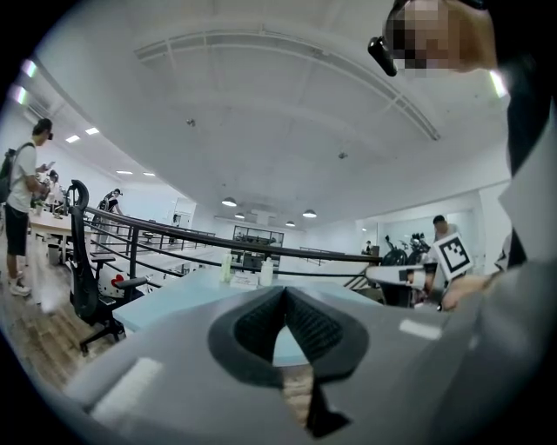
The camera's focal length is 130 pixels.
[INFO] lens-to-pixel (341, 255) distance: 1362 mm
[INFO] lens-to-pixel (296, 203) distance: 6649 mm
[INFO] lens-to-pixel (206, 252) distance: 5640 mm
[INFO] lens-to-pixel (232, 290) distance: 682 mm
[INFO] lens-to-pixel (269, 250) distance: 1185 mm
[INFO] lens-to-pixel (264, 281) distance: 845 mm
